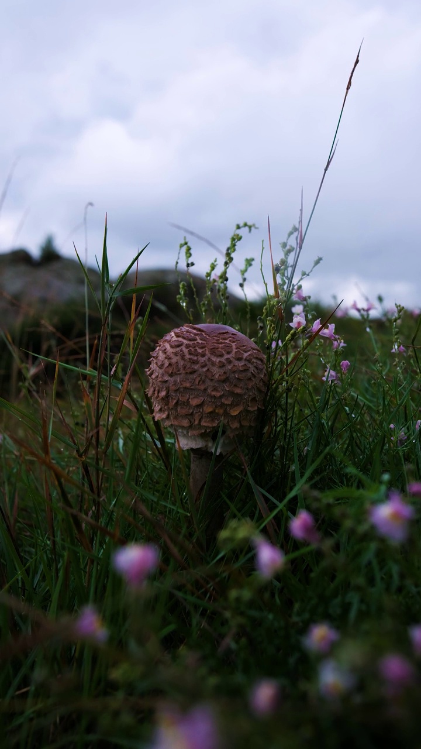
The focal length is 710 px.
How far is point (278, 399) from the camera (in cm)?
45.4
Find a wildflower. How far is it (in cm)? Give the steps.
Position in the image: (392, 518)
Endpoints: (390, 492), (394, 540)
Apparent size = sqrt((394 - 390)**2 + (540 - 492)**2) = 48 px
Real size ~ 1.8 cm
Depth = focal length * real size / apparent size = 710 * 1.8 / 48 = 26.6 cm
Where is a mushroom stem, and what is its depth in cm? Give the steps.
Position in the image: (213, 488)
Endpoints: (202, 450), (207, 545)
Apparent size = sqrt((207 - 202)**2 + (545 - 450)**2) = 95 px
Real size ~ 6.3 cm
Depth = focal length * real size / apparent size = 710 * 6.3 / 95 = 47.1 cm
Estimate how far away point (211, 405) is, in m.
0.42
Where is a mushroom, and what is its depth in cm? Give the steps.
Position in the image: (206, 391)
Endpoints: (197, 500), (207, 323)
Apparent size = sqrt((207 - 197)**2 + (500 - 323)**2) = 177 px
Real size ~ 10.9 cm
Depth = focal length * real size / apparent size = 710 * 10.9 / 177 = 43.7 cm
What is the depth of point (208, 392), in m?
0.43
